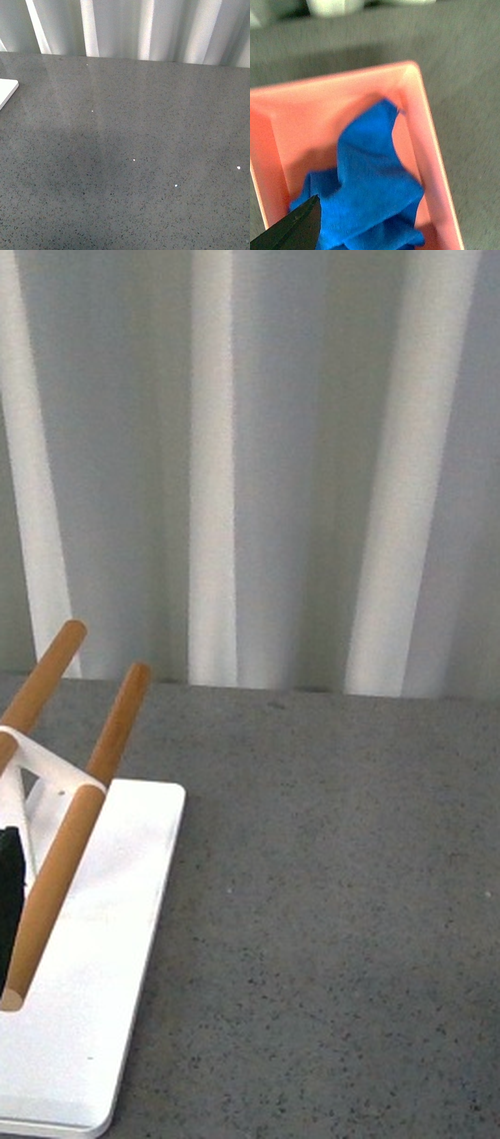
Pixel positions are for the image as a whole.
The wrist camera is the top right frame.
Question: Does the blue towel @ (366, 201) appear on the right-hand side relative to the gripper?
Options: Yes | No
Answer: No

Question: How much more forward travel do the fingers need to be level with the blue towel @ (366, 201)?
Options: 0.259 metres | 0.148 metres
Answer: 0.148 metres

